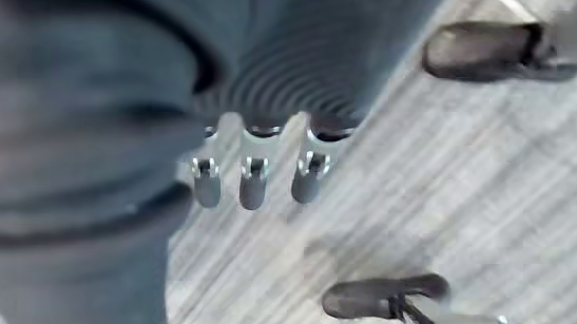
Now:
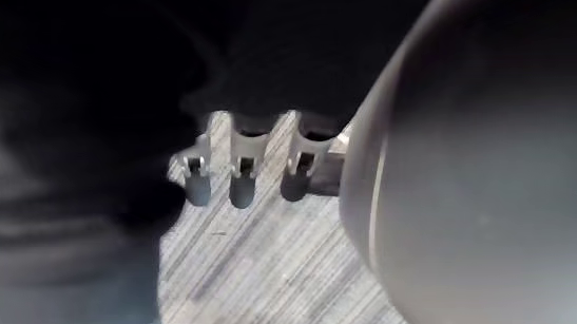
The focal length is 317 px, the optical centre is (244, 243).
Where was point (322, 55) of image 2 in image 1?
on the gripper
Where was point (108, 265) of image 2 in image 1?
on the gripper
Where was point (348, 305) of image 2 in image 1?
[482, 229]
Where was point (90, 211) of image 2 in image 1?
on the gripper
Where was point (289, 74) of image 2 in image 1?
on the gripper
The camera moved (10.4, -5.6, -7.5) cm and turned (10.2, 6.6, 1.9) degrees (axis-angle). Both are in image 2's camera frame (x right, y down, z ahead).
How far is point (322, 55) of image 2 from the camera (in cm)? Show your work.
In image 1: it moves with the camera, so can't triangulate
Estimated depth ~ 5.0 cm
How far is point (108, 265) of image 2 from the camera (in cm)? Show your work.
In image 1: it moves with the camera, so can't triangulate
Estimated depth ~ 4.8 cm
